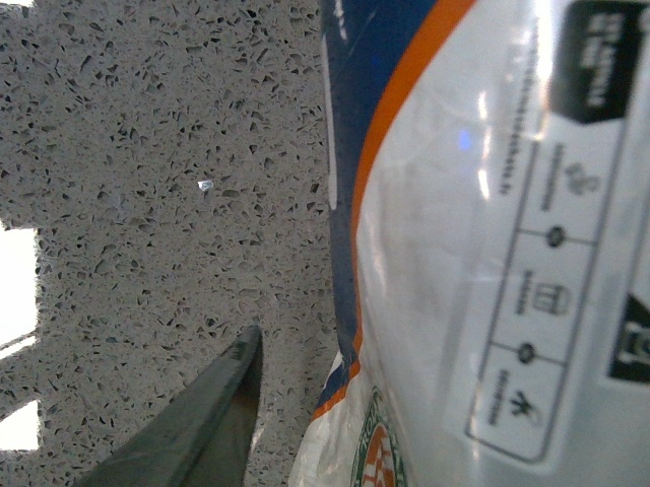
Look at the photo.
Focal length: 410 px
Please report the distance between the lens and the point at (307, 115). 12.3cm.
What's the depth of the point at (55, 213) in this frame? 11.6cm.
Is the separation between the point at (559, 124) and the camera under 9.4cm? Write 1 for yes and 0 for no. 1
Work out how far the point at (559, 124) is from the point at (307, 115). 8.7cm.
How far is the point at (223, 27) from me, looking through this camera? 11.6cm.
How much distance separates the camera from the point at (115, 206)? 11.8cm.
